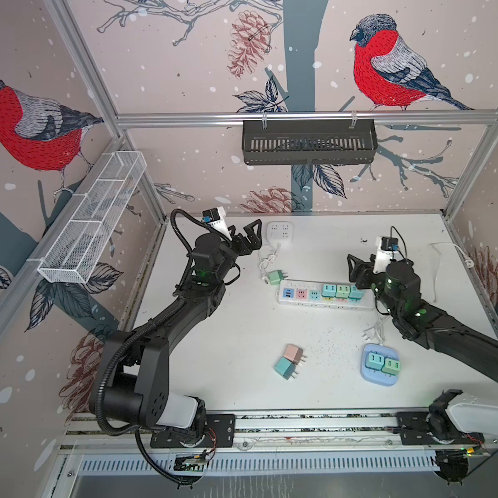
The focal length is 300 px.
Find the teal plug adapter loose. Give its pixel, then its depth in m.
(375, 361), 0.788 m
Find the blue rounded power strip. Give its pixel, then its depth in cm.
(378, 377), 80.6 cm
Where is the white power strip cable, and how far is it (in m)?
(468, 263), 1.108 m
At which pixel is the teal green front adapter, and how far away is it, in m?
(283, 366), 0.835 m
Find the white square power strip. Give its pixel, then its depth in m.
(281, 231), 1.147 m
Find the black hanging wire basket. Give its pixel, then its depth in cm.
(264, 142), 95.8 cm
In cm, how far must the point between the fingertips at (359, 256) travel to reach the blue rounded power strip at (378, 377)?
32.4
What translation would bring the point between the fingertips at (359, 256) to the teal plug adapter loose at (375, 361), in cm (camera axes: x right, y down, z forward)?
3.0, 27.1, -4.7
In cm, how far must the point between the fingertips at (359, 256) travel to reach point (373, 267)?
10.4
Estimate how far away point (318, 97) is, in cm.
93.0
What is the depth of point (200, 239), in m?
0.670
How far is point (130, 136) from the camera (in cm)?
100.3
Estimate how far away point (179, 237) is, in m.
0.626
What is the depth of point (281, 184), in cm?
118.3
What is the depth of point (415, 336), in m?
0.611
